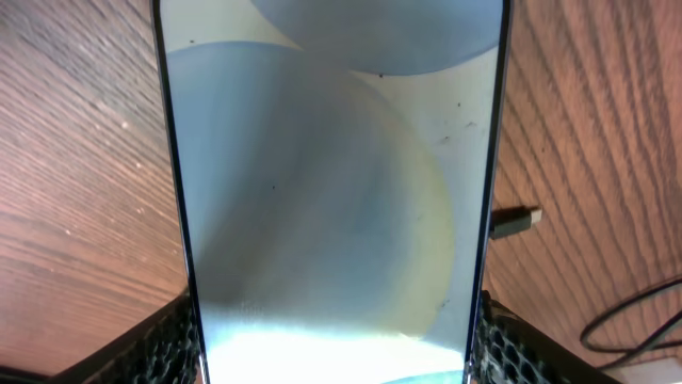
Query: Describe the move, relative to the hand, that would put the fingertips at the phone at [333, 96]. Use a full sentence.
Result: The three-part move needed to put the fingertips on the phone is 0.0 inches to the left, 2.3 inches up and 0.1 inches forward.
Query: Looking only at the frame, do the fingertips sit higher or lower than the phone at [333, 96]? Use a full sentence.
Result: The fingertips are lower in the frame.
